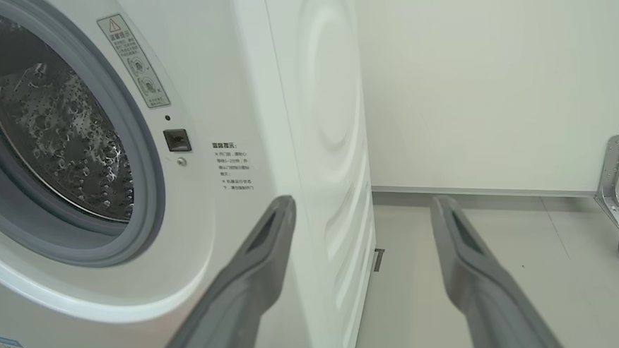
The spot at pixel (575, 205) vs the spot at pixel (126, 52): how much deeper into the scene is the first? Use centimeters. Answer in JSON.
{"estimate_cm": 61.1}

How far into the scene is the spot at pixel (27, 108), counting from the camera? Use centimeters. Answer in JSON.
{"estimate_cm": 58.3}

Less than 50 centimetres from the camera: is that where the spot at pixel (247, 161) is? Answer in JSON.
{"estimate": true}

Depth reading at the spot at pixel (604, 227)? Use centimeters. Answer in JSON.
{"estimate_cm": 82.5}

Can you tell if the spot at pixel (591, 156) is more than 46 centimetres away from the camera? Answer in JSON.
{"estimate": true}

